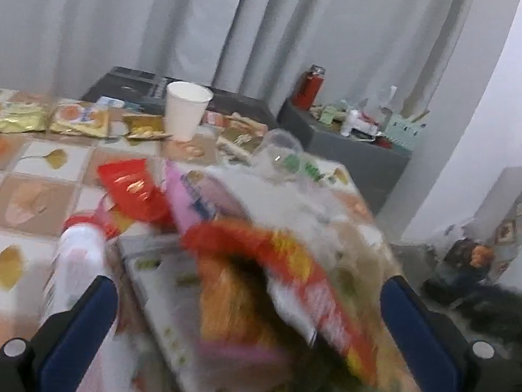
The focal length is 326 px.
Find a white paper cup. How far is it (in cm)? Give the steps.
Position in the image: (186, 109)
Edge pixels: (168, 136), (194, 82)
Apparent size = √((194 - 168)² + (136 - 82)²) = 60 px
True size ≈ 10.4 cm
Distance from the camera = focal length × true size / apparent size = 326 × 10.4 / 60 = 56.5 cm
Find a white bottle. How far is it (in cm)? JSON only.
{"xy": [76, 259], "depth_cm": 21.2}
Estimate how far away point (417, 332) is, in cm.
7.8
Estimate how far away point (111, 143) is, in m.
0.47
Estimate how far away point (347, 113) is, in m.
1.20
